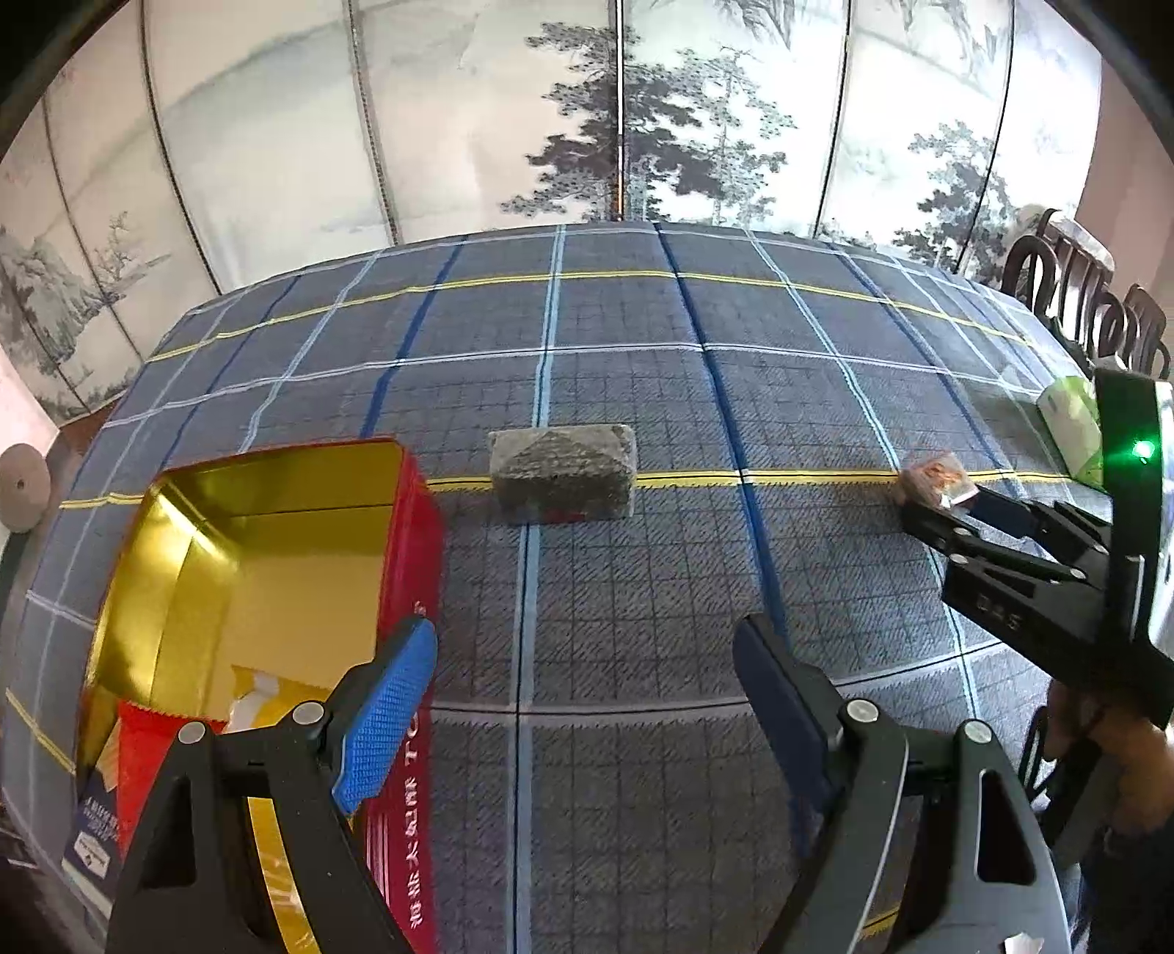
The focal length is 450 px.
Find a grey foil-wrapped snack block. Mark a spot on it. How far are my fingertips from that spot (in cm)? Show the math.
Where the fingertips would meet: pixel (584, 616), depth: about 13.1 cm
Grey foil-wrapped snack block: pixel (552, 475), depth: about 17.7 cm
Ahead = object depth - fingertip depth = 17.7 - 13.1 = 4.6 cm
Right of the fingertips: about -1.3 cm
Down from the fingertips: about -4.4 cm
Distance = sqrt(ahead^2 + right^2 + down^2) = sqrt(4.6^2 + (-1.3)^2 + (-4.4)^2) = 6.5 cm
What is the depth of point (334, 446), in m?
0.168
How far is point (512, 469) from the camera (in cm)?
17.9
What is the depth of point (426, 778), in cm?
13.5
